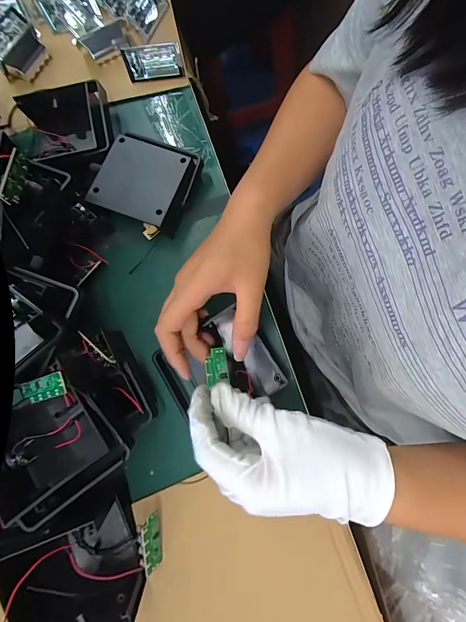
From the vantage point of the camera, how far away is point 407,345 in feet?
0.675

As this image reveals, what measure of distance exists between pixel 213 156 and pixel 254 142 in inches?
32.96

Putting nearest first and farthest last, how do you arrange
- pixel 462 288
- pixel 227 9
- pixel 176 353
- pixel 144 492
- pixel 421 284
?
pixel 462 288 < pixel 421 284 < pixel 176 353 < pixel 144 492 < pixel 227 9

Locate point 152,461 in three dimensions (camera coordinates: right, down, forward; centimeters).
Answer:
(-7.3, 13.7, 33.8)

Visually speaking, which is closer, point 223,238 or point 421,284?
point 421,284

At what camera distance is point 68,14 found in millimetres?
378

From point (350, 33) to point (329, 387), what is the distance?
1.343 feet

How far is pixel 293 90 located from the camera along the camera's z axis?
12.22 inches

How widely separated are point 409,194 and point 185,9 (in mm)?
993

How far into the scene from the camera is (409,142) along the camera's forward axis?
17.9 centimetres

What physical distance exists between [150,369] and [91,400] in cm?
7.4

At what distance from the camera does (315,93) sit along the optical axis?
0.956ft

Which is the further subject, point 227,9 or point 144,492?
point 227,9

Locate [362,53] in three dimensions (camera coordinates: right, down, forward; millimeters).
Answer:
(111, -222, 245)

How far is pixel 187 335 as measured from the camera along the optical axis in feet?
0.896

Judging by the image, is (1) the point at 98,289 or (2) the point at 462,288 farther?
(1) the point at 98,289

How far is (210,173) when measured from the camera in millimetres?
362

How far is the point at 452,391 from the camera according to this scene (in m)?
0.192

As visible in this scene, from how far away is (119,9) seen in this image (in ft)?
1.272

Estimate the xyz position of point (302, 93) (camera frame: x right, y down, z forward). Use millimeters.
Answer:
(70, -222, 300)

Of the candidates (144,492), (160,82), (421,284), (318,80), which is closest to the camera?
(421,284)

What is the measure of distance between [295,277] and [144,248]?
0.197m

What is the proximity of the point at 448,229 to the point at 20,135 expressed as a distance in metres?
0.466
